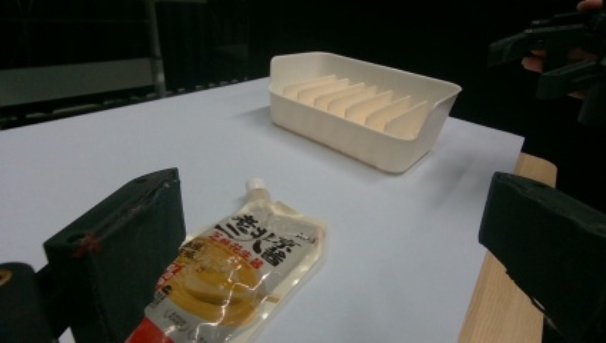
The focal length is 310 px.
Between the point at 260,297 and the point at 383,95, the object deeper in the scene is the point at 383,95.
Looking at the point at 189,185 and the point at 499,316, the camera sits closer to the point at 499,316.
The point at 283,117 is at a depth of 438 millimetres.
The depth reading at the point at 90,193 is 282 millimetres.
